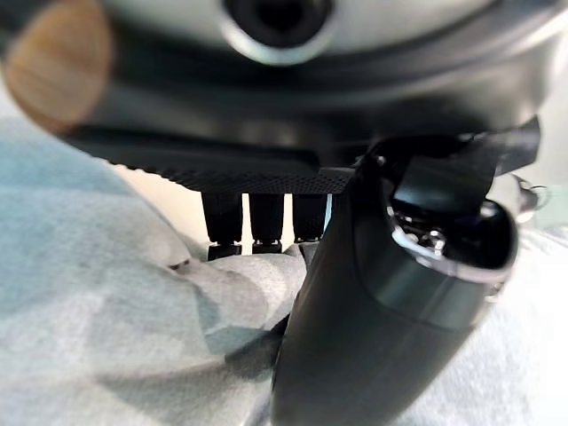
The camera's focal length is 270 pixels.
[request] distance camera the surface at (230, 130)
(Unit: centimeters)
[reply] Around 6.4cm
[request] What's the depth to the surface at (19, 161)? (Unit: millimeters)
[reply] Around 101mm
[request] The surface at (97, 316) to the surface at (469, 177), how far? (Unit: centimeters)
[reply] Around 12.1cm
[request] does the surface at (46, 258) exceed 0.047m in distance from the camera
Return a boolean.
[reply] True
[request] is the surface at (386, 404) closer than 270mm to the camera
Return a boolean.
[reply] True
